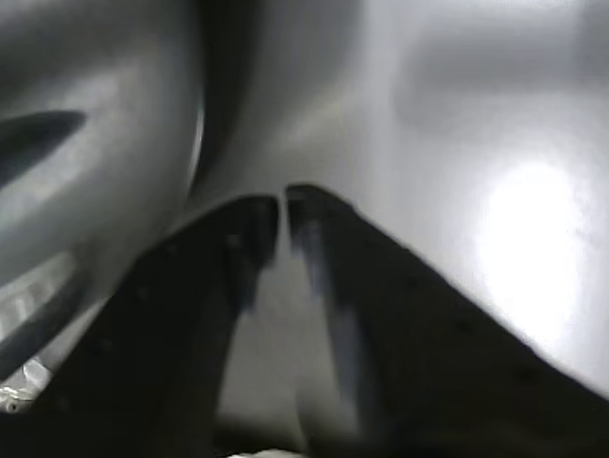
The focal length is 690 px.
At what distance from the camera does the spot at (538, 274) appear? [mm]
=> Roughly 143 mm from the viewpoint.
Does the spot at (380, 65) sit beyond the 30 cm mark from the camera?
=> no
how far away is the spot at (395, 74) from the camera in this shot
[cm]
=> The depth is 13.9 cm.
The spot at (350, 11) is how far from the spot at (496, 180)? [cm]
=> 4.7 cm or so.
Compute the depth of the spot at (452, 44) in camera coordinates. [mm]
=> It's about 127 mm away.
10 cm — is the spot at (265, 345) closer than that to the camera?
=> no
